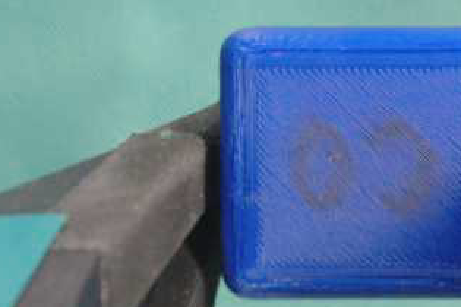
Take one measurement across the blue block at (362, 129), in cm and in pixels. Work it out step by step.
Real size ≈ 3.7 cm
Edges: (362, 28), (362, 294)
Size in the image = 294 - 28 = 266 px
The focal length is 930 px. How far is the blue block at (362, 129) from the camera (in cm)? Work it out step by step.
Distance from the camera = focal length * real size / size in the image = 930 * 3.7 / 266 = 12.9 cm
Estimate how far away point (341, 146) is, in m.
0.130
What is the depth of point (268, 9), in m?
0.274
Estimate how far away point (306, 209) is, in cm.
13.0
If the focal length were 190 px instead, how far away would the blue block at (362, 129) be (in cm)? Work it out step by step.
Distance from the camera = focal length * real size / size in the image = 190 * 3.7 / 266 = 2.6 cm
